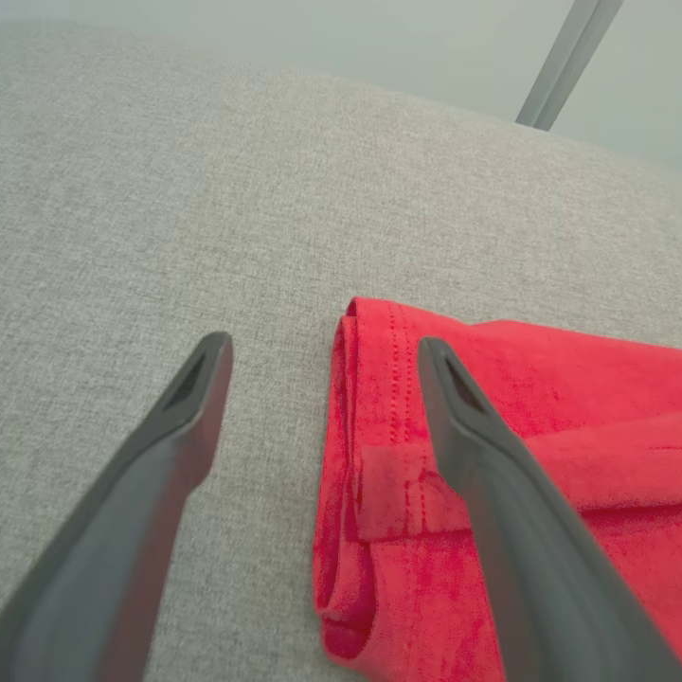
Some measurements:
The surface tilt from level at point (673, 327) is 0 deg.
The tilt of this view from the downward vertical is 40 deg.
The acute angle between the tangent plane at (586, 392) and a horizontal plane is 7 deg.
